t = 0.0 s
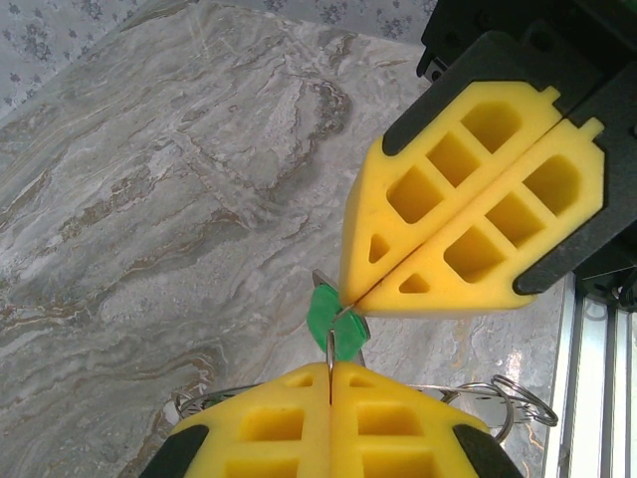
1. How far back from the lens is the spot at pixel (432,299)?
Maybe 8.8 cm.
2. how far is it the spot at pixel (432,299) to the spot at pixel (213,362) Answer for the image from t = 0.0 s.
Best guess: 30.5 cm.
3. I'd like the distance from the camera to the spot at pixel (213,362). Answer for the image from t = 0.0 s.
I'd estimate 34.9 cm.
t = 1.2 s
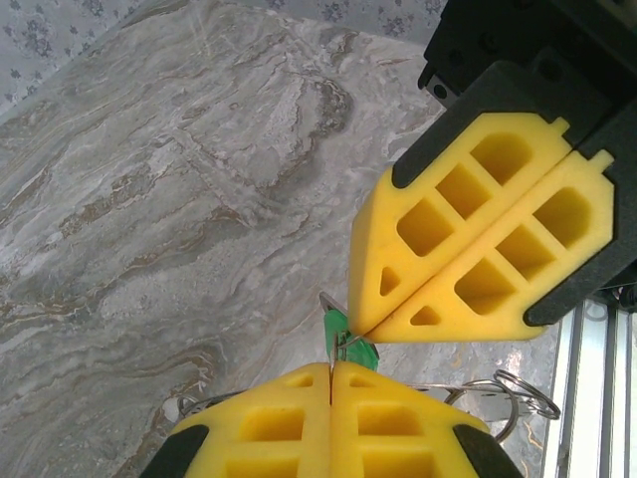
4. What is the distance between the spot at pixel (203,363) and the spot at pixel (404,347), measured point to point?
I get 18.1 cm.
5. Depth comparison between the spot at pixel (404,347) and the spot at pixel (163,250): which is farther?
The spot at pixel (163,250) is further.
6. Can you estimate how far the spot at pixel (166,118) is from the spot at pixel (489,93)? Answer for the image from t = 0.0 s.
Somewhere around 51.1 cm.
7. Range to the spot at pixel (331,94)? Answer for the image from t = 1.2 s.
The camera is 53.5 cm from the spot at pixel (331,94).
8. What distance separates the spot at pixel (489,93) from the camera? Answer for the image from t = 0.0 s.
I'd say 8.7 cm.
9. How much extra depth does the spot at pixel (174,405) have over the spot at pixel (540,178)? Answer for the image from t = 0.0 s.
It's 23.9 cm farther away.
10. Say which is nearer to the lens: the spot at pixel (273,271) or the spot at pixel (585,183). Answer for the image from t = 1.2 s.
Should be the spot at pixel (585,183).
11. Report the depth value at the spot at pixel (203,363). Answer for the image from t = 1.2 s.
Estimated at 34.8 cm.
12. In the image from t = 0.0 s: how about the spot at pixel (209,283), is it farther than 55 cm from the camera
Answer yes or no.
No
